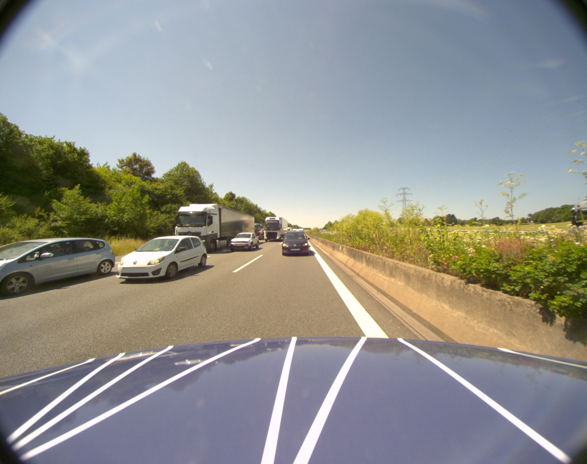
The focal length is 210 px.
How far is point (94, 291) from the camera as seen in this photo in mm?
6322

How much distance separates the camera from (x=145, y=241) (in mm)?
23164

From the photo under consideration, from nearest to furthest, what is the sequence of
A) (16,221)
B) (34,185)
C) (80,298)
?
(80,298) < (16,221) < (34,185)

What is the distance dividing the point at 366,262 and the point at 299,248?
6.58 meters

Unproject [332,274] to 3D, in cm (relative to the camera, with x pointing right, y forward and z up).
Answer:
(147, 800, -154)

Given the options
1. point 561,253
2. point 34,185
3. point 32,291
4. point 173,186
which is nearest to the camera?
point 561,253

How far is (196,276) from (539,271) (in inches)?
348

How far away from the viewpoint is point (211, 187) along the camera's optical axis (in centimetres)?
5098

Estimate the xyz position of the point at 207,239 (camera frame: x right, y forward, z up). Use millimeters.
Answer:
(-6653, 15780, -376)

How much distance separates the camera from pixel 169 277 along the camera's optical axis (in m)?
7.05

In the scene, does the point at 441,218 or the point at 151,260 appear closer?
the point at 441,218

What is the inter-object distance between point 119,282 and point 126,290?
0.47 m

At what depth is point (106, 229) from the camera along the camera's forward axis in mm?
20111

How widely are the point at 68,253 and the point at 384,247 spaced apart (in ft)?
36.0

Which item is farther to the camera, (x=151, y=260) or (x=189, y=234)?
(x=189, y=234)

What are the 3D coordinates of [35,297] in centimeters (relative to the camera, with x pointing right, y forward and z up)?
(-729, 579, -178)

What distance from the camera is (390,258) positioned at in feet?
18.3

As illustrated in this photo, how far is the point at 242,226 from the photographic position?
970 inches

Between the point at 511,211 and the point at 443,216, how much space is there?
1415 millimetres

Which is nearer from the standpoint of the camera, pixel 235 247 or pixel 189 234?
pixel 189 234

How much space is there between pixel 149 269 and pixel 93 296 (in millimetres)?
1425

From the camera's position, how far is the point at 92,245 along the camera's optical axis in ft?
25.4

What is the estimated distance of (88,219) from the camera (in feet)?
62.1
